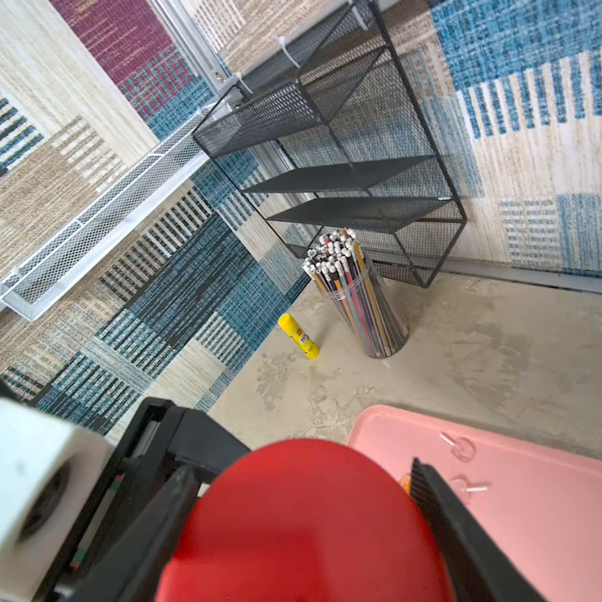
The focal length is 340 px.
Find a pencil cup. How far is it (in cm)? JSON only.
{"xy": [361, 299], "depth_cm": 46.7}
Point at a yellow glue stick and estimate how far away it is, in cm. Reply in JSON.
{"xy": [287, 322], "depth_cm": 57.6}
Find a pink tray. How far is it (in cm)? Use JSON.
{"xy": [582, 521], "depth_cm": 29.2}
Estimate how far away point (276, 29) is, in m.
0.486
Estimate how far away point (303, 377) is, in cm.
60.4
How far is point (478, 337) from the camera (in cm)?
46.3
